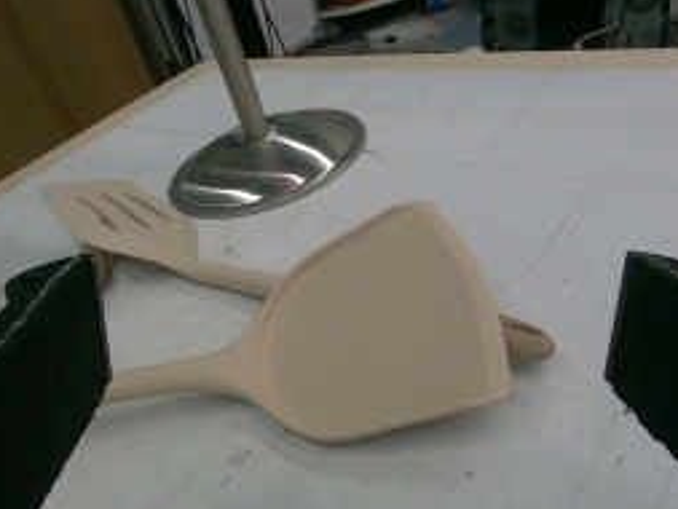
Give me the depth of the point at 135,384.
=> 238 mm.
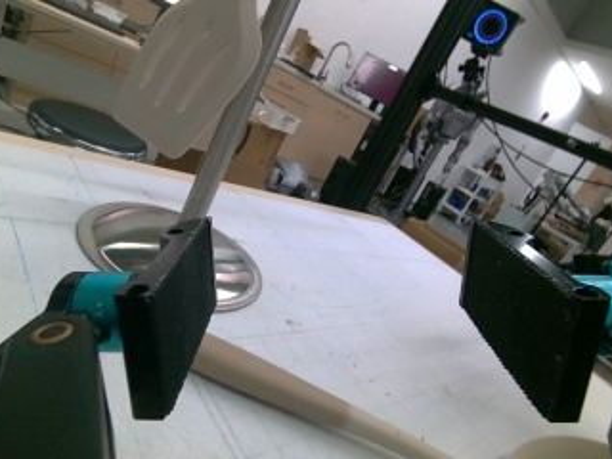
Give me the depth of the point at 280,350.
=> 285 mm.
